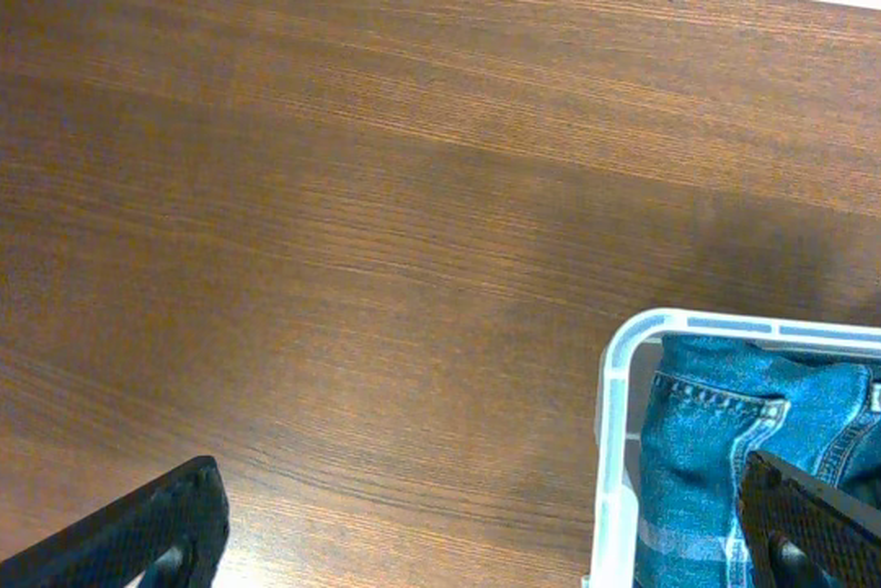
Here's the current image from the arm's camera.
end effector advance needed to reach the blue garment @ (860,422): 14 centimeters
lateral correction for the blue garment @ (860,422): right by 19 centimeters
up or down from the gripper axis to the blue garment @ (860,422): down
